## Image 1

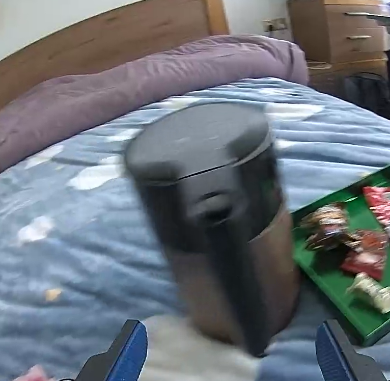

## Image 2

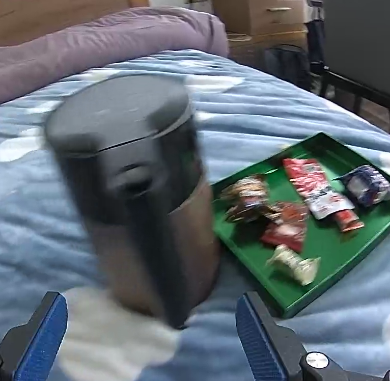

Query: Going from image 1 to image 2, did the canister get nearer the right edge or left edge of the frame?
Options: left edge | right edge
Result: left edge
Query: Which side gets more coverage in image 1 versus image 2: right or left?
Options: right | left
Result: left
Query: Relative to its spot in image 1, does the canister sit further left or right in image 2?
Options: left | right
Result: left
